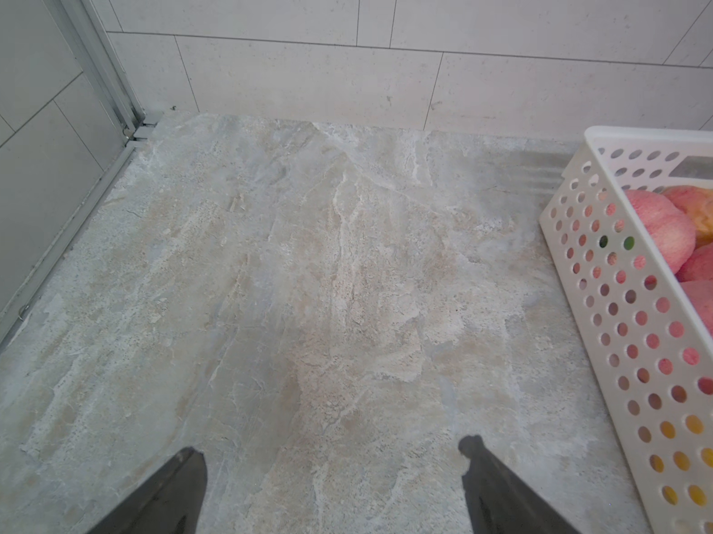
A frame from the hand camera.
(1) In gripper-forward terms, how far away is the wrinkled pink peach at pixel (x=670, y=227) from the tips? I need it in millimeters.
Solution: 140 mm forward.
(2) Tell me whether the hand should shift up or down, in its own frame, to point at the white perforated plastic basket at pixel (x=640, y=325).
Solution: You'd move down.
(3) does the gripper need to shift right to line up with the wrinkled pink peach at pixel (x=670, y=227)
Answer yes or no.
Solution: Yes.
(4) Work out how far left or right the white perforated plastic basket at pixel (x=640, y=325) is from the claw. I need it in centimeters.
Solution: Estimate: 19.3 cm right.
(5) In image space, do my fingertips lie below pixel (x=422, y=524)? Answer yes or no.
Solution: No.
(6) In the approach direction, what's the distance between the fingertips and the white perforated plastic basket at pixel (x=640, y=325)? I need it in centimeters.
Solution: Looks like 9.9 cm.
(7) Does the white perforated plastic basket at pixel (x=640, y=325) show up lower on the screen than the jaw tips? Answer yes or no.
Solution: No.
